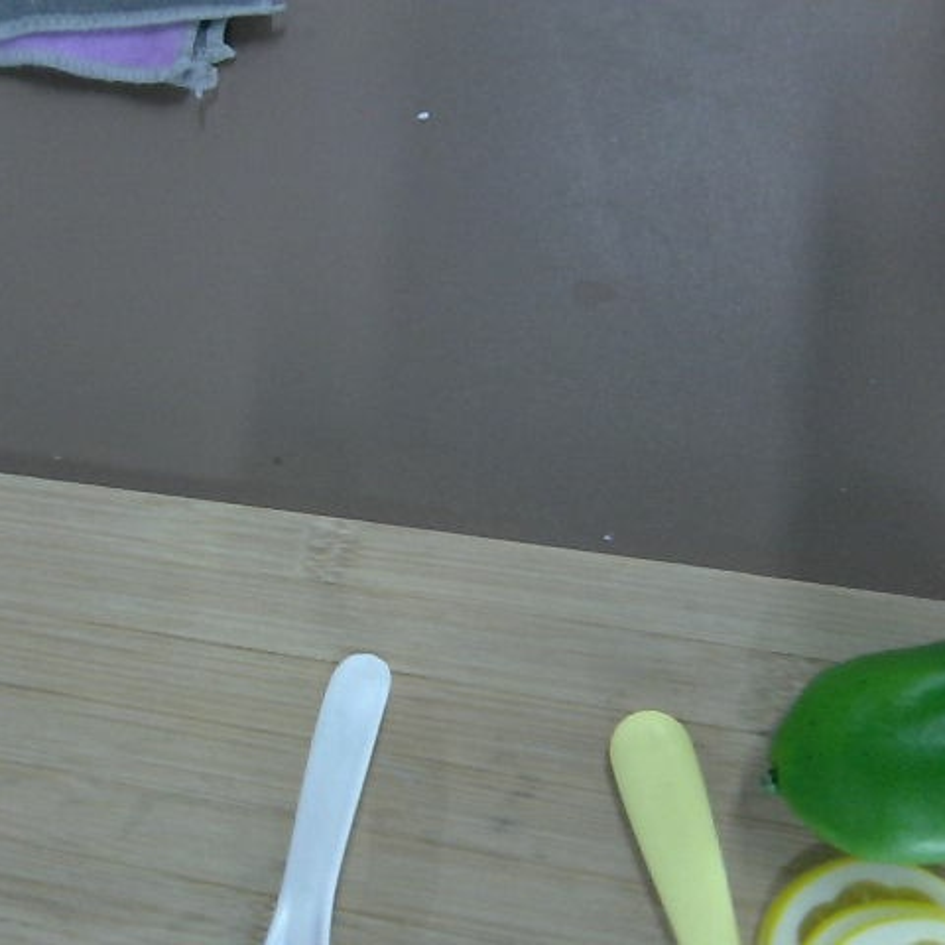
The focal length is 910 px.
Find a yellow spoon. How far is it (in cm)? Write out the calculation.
Location: (650, 749)
Edges: (638, 842), (713, 821)
Size in pixels = sqrt((713 - 638)**2 + (842 - 821)**2) = 78 px
Actual size ~ 2.1 cm
Depth = focal length * actual size / size in pixels = 910 * 2.1 / 78 = 24.5 cm
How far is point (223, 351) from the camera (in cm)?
29.9
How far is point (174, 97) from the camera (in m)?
0.312
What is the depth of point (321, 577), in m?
0.270
